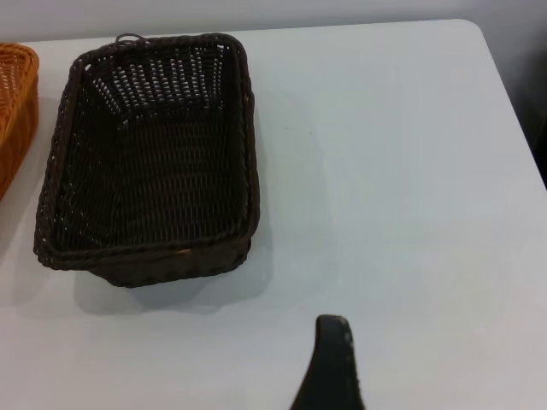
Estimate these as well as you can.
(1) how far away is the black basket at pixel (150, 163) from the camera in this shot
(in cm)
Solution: 61.4cm
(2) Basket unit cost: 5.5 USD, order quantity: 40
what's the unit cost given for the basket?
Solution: 5.5 USD
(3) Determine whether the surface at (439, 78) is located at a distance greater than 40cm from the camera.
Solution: Yes
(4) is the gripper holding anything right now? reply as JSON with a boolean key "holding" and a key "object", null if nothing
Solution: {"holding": false, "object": null}
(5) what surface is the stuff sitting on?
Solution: A white tabletop
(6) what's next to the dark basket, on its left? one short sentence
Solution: An orange-brown woven item, partly out of view, is to the left of the dark basket.
